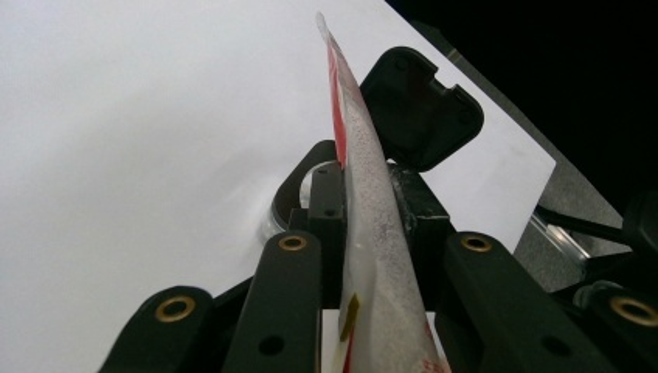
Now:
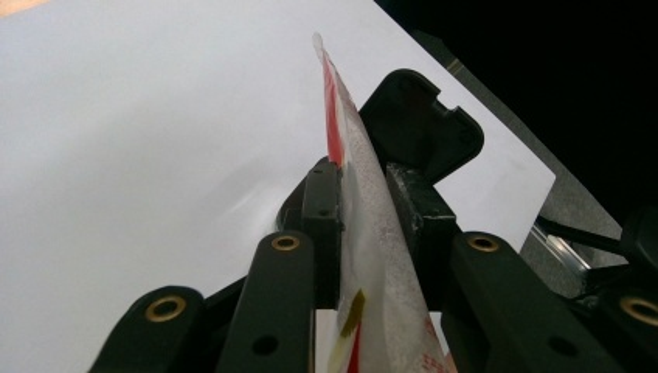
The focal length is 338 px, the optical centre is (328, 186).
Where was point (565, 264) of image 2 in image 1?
[565, 254]
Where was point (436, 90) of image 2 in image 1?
[434, 68]
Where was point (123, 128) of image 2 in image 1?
[113, 116]
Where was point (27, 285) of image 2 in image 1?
[16, 277]
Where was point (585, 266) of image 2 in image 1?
[585, 255]
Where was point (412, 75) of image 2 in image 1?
[408, 52]
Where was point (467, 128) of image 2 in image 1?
[467, 107]
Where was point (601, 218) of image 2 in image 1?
[600, 207]
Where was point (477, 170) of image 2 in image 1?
[476, 155]
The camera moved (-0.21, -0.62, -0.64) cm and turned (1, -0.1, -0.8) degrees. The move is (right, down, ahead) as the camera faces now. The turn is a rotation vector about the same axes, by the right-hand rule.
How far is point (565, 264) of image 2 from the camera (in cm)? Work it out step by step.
In image 1: (565, 254)
Lens distortion: small
Corrected for the turn = (565, 254) rotated by (-1, 0.1, 0.8) degrees = (566, 264)
Parallax in x = 566 − 565 = 1 px, too small to triangulate
Depth ≈ 122.0 cm
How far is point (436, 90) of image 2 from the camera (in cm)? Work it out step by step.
In image 1: (434, 68)
Lens distortion: small
Corrected for the turn = (434, 68) rotated by (-1, 0.1, 0.8) degrees = (436, 76)
Parallax in y = 76 − 90 = -14 px
Pixels from centre = 76 − 186 = -110 px
Depth = (focal length × move down − pixels from centre × move ahead) / parallax = (338 × (-0.62) − (-110) × (-0.64)) / (-14) = (-209.56 − 70.4) / (-14) = -279.96 / (-14) = 20.0 cm
